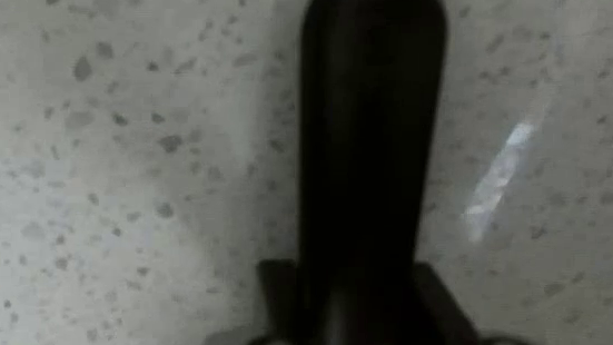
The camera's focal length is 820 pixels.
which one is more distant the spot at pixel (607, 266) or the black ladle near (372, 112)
The spot at pixel (607, 266)
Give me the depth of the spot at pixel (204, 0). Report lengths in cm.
Roughly 14.4 cm
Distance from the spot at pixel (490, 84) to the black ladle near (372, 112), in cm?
Roughly 2.6 cm
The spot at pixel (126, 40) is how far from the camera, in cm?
Roughly 14.6 cm
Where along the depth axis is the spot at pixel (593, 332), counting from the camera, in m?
Roughly 0.187 m
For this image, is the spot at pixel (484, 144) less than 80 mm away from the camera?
No
